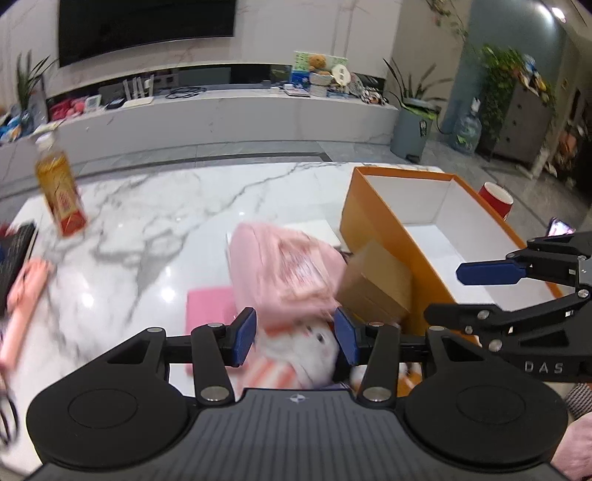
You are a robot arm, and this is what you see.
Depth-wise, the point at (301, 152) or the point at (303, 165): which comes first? The point at (303, 165)
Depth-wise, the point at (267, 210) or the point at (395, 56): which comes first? The point at (267, 210)
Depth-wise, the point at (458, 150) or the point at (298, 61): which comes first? The point at (298, 61)
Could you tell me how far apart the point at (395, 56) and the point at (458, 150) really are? 112 cm
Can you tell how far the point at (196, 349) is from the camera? 8 cm
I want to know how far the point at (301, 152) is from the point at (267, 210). 132 cm
